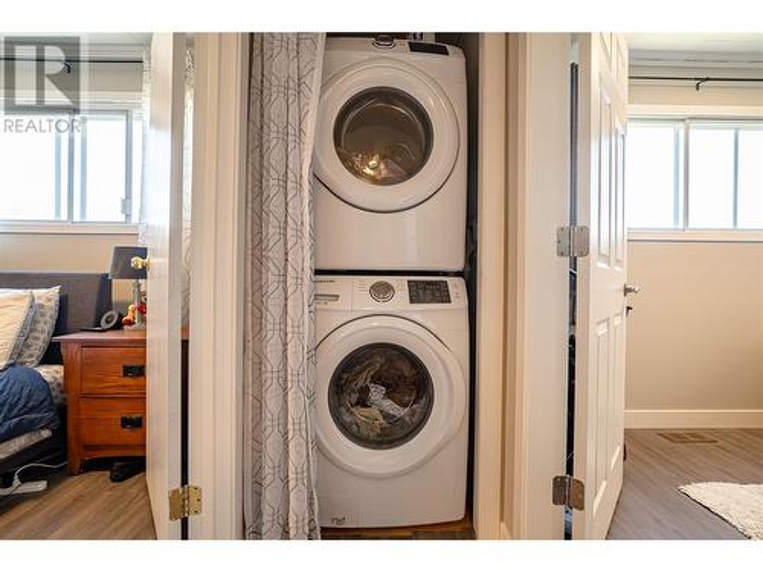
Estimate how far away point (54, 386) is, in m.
2.111
